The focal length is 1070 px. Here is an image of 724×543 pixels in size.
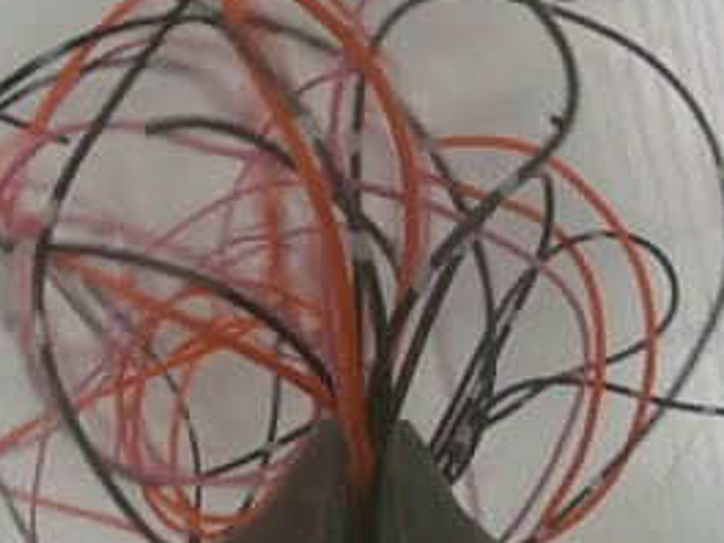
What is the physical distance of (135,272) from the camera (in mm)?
277

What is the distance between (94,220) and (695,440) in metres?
0.163

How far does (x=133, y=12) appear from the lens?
0.860 ft

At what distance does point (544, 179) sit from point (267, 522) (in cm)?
17.1

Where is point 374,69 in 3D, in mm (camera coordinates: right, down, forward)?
(3, -49, 259)

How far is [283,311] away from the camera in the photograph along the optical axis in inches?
10.74

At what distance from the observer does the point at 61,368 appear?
0.282 metres

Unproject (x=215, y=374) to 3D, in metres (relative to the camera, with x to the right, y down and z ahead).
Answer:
(-0.038, 0.026, 0.277)

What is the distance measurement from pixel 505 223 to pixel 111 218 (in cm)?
10.1

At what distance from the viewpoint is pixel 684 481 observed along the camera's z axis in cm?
26.8

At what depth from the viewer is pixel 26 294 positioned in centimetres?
28.0

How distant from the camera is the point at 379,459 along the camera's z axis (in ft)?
0.449

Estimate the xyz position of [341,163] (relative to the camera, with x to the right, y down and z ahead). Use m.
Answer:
(-0.005, -0.027, 0.268)

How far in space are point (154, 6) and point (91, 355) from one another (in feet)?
0.297

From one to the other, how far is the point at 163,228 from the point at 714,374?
143mm

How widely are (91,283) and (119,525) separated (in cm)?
6.6

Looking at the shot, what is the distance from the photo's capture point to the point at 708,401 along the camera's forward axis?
264 millimetres

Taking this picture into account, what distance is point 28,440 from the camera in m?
0.284
